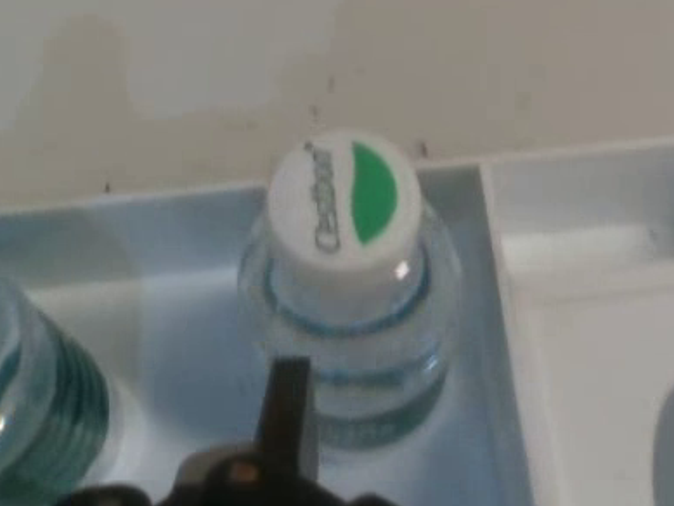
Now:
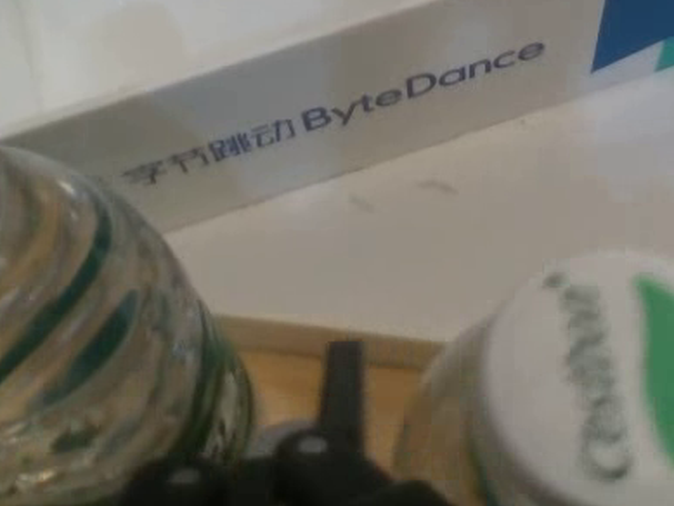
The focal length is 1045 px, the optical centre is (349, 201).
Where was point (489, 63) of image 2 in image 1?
out of view
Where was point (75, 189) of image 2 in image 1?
moved
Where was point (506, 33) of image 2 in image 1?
out of view
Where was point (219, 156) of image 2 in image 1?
out of view
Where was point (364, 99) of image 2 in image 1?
out of view
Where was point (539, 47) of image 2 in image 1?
out of view
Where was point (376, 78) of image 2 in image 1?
out of view
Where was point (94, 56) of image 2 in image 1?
out of view
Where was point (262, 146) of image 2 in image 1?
out of view
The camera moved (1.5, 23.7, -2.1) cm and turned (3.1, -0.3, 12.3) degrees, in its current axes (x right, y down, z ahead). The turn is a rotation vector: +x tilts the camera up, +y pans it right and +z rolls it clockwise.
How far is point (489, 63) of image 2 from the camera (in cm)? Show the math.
Match in image 1: out of view, so can't triangulate
Estimated depth ≈ 30.8 cm
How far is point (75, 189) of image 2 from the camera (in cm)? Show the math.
Match in image 1: it moved, so can't triangulate
Estimated depth ≈ 17.9 cm
